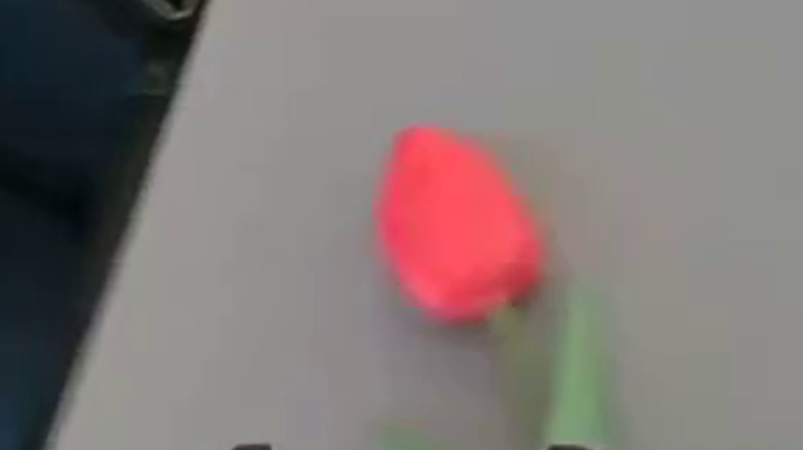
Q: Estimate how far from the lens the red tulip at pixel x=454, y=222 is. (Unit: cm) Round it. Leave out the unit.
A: 20
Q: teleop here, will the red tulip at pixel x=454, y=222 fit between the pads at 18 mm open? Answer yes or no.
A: No
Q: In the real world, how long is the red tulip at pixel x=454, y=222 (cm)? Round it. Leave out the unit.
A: 5
